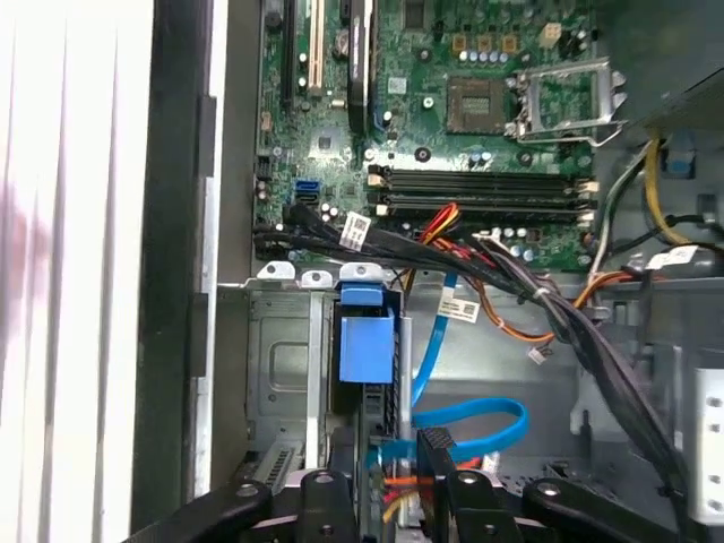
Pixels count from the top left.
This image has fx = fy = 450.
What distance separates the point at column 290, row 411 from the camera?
0.329 m.
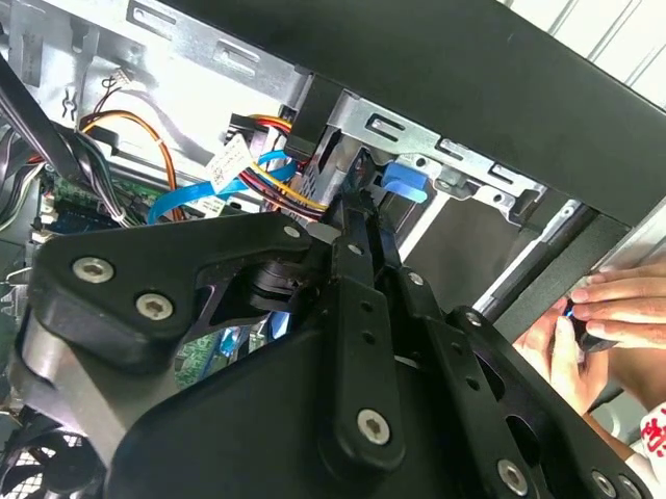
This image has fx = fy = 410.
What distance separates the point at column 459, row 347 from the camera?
0.093 m.
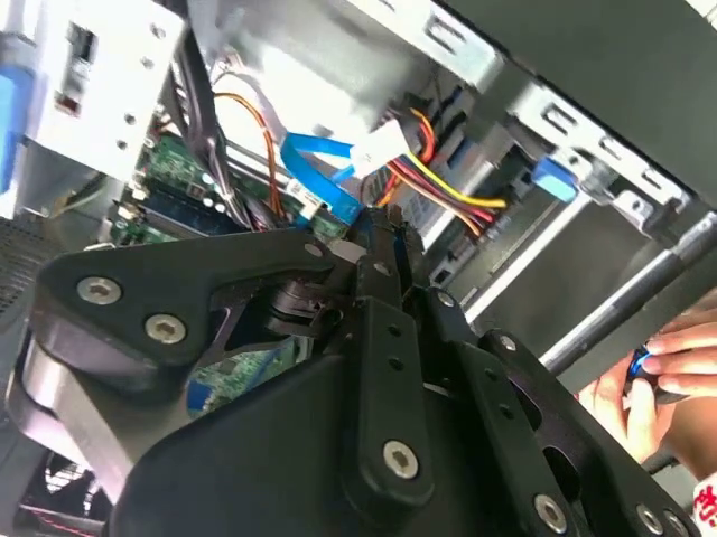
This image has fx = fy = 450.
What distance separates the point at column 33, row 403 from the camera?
0.072 m.
